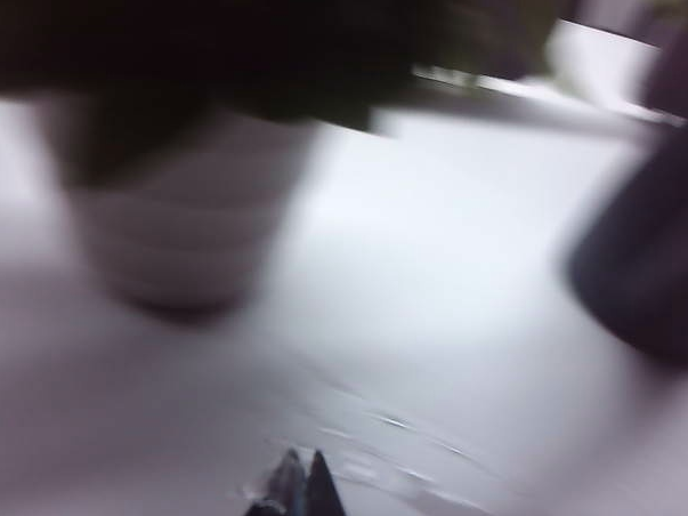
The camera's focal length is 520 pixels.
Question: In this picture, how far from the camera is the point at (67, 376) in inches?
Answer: 9.1in or so.

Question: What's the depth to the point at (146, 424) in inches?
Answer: About 8.8in.

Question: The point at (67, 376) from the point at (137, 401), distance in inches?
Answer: Around 1.3in.

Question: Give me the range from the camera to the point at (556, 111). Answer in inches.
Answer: The point at (556, 111) sits about 30.3in away.

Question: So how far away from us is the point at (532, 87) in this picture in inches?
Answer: Its depth is about 33.1in.

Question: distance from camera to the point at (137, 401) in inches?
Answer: 9.1in from the camera.

